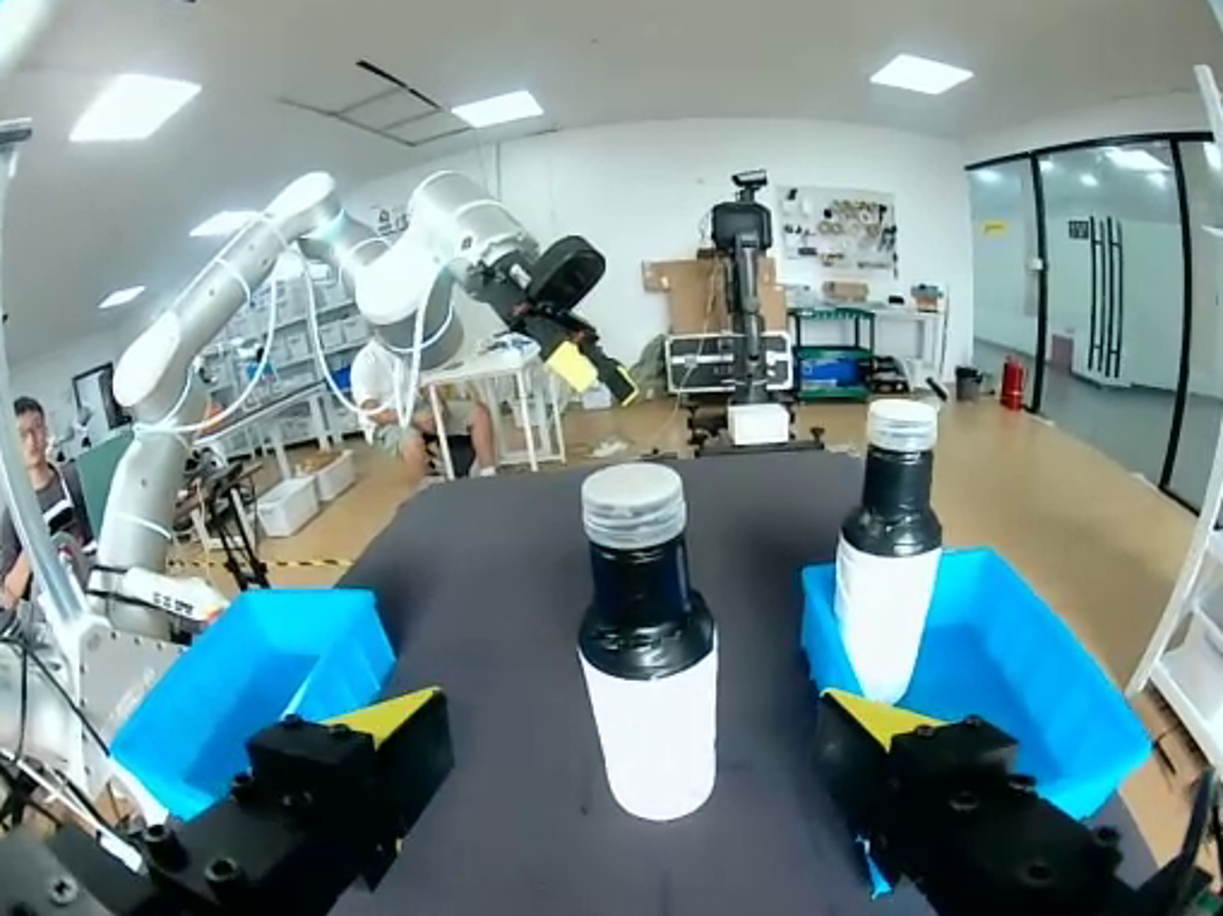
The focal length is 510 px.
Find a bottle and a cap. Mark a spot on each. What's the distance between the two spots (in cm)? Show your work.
Bottle: at (892, 537), depth ≈ 25.7 cm
Cap: at (630, 501), depth ≈ 18.3 cm
Gap across the image ≈ 14.0 cm
Depth gap = 25.7 - 18.3 = 7.4 cm
Distance = sqrt(gap across the image^2 + depth gap^2) = sqrt(14.0^2 + 7.4^2) = 15.8 cm
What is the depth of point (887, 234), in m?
3.639
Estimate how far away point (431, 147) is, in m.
3.137
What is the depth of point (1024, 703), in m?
0.274
